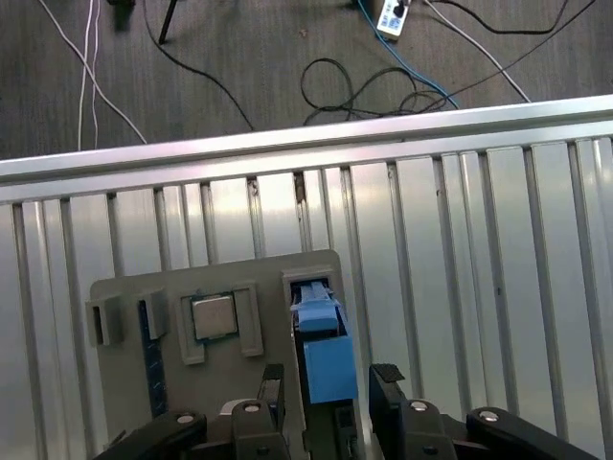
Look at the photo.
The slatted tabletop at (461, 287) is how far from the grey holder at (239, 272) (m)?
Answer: 0.19
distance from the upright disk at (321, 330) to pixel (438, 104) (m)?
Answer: 1.19
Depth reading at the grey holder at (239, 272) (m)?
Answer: 0.31
